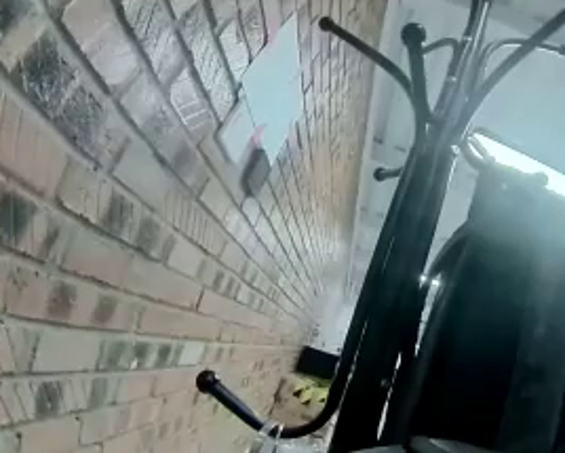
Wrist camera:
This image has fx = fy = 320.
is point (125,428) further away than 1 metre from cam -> No
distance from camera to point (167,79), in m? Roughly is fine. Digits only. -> 0.42
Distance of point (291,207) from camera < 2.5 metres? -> Yes
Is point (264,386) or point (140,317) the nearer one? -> point (140,317)
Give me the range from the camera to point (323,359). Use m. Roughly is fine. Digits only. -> 2.38
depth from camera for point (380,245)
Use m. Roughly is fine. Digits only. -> 0.29
